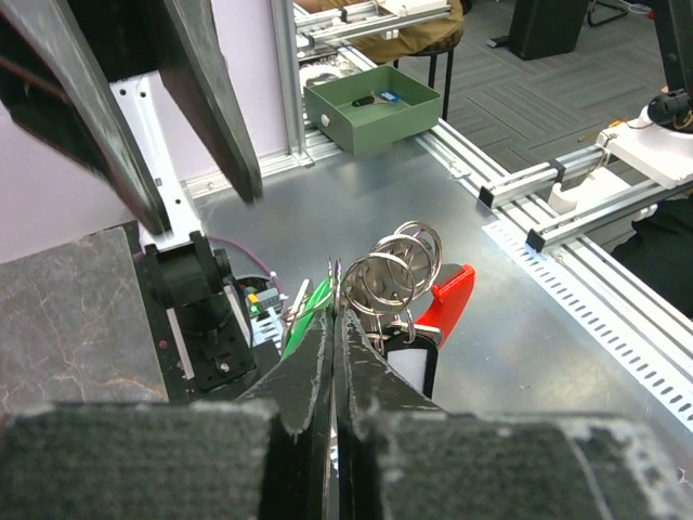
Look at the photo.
- Tell me how far into the scene point x=236, y=229 sits, measured from the camera.
- 28.5 inches
- Say the depth of point x=586, y=115.
- 95.1 inches
- From the camera's point of view, which is nearer: point x=269, y=356 or point x=596, y=46?
- Point x=269, y=356
- Depth of point x=211, y=229 from the viewer?
- 28.5 inches
- Determine whether point x=663, y=337 or point x=685, y=134 is closer to the camera.
- Point x=663, y=337
- How much is the distance from point x=586, y=115 to point x=685, y=134?
- 76.1 inches
- What is the Euclidean distance between point x=211, y=229 and point x=663, y=337?
- 25.0 inches
- In three-dimensional space, how far apart are point x=236, y=229 and point x=269, y=356?
- 9.4 inches
